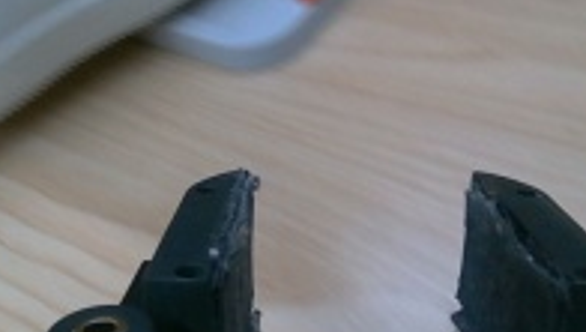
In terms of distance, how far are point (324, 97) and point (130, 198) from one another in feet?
0.238

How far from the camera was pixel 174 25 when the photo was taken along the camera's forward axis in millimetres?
246

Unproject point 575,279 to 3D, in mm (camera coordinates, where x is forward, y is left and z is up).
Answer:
(71, -31, -13)

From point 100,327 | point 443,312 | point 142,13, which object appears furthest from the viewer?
point 142,13

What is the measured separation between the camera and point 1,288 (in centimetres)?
19.8

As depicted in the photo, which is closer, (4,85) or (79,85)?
(4,85)

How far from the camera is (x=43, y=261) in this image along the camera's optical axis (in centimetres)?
20.2

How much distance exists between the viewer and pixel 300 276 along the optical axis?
0.180 meters

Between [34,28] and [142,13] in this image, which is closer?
[34,28]

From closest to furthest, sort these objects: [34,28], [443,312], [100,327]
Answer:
[100,327]
[443,312]
[34,28]

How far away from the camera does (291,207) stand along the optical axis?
0.196 metres

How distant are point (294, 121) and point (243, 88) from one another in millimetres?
27

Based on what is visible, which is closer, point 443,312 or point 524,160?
point 443,312

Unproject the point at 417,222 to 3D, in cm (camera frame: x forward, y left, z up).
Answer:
(18.4, -3.5, -1.6)

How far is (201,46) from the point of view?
0.792 feet

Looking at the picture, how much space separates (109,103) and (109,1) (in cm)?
3.7

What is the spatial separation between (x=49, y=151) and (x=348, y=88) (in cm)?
10.7

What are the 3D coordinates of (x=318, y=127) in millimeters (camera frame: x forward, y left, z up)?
(215, -8, 12)

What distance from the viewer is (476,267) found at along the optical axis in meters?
0.096

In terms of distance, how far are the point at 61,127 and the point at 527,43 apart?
6.56 inches

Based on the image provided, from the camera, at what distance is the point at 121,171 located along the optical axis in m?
0.219

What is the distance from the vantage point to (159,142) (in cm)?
22.4

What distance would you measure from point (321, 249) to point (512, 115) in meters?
0.074
